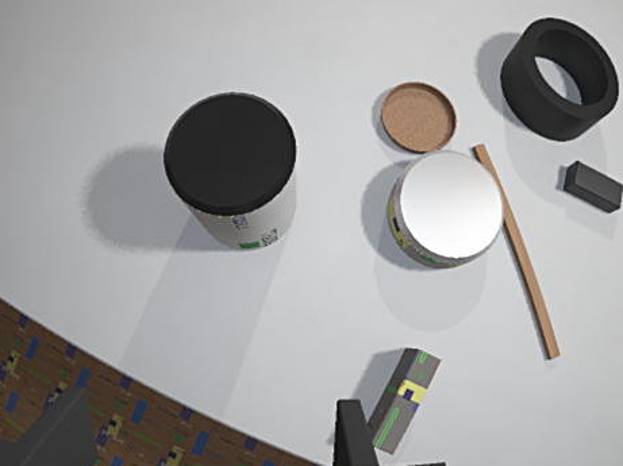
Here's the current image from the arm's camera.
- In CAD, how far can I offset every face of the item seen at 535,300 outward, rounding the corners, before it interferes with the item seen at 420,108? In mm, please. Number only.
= 20
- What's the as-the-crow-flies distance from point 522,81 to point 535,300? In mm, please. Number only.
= 177
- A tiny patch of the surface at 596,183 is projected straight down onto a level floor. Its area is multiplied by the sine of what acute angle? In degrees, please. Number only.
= 90
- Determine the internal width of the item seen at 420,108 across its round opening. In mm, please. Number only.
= 61
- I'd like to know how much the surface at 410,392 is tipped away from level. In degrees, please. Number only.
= 0
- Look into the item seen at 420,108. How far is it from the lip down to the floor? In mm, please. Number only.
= 8
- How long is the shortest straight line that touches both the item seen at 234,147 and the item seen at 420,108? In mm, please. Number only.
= 85
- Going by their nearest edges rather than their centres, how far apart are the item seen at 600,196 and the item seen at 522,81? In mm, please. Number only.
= 25
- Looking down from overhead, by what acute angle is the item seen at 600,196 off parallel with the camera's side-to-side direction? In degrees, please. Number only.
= 22
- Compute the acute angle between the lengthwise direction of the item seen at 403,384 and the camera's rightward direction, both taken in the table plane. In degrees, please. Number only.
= 63
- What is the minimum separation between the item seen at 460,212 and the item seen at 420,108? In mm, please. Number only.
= 7
